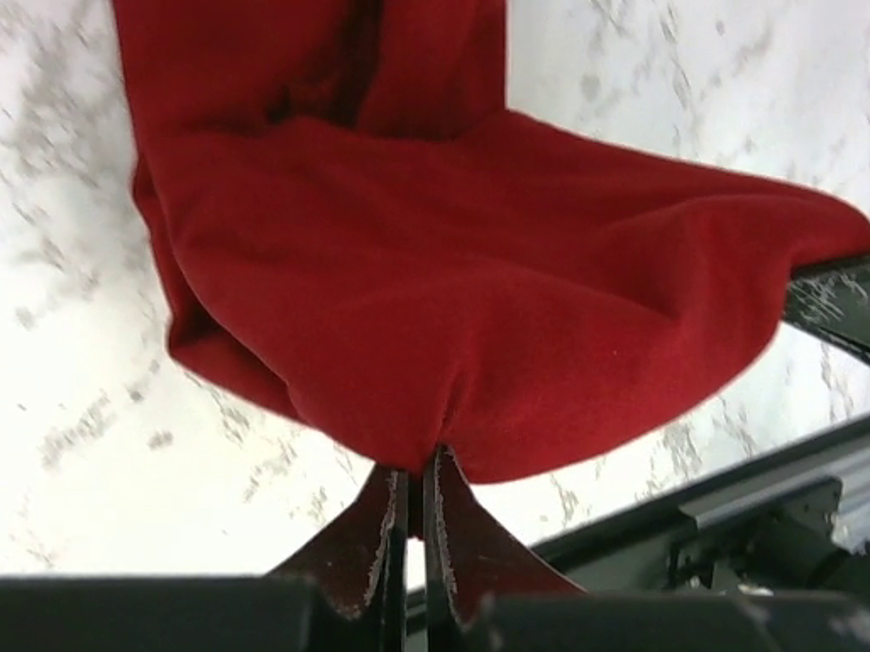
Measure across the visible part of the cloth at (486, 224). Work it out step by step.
Actual size ≈ 24.8 cm
Opposite edges: (148, 224), (869, 224)
Size in the image = 869 - 148 = 721 px
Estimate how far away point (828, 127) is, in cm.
44.7
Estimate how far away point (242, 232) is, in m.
0.224
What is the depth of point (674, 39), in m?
0.368
